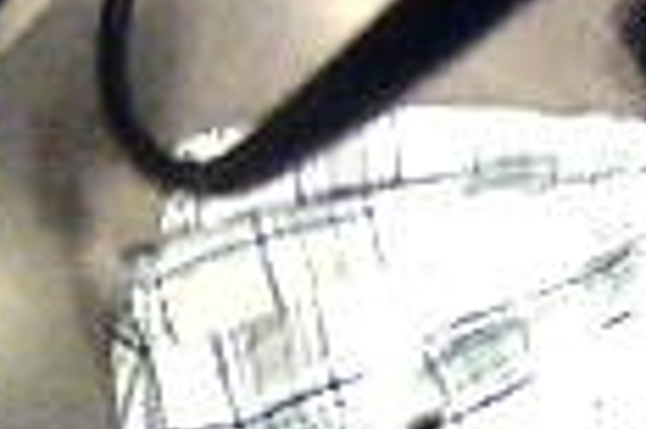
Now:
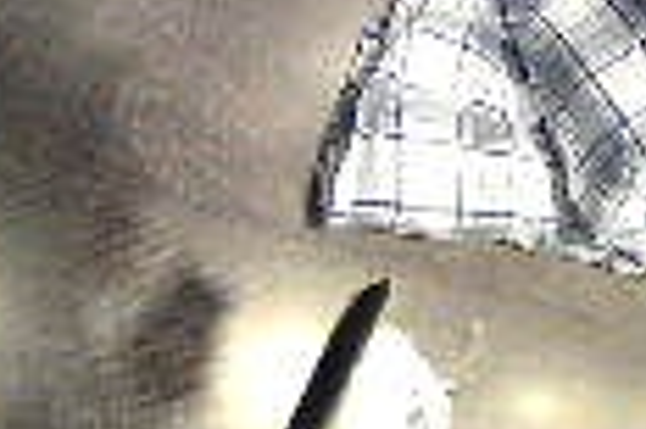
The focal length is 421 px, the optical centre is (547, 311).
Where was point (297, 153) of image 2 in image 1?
out of view
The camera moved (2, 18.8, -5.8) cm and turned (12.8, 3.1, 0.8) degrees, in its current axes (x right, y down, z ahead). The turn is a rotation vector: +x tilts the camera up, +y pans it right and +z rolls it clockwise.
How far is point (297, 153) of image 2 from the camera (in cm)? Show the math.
In image 1: out of view, so can't triangulate
Depth ~ 16.9 cm
